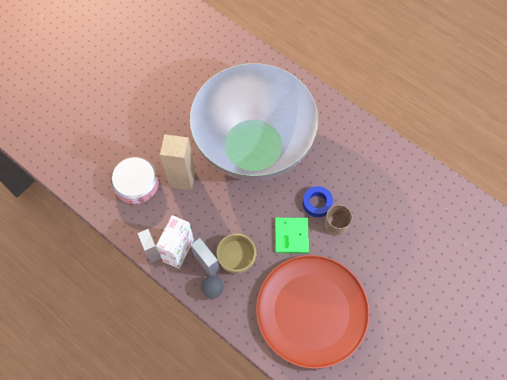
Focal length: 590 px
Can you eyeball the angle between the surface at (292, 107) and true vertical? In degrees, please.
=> 31
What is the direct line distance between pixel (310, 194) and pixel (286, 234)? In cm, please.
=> 8.8
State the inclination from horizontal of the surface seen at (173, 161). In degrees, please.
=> 90
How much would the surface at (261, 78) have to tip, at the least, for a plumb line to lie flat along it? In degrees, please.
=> 20
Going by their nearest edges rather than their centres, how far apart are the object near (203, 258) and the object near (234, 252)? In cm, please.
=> 0.4
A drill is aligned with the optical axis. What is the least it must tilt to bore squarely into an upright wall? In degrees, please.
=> 67
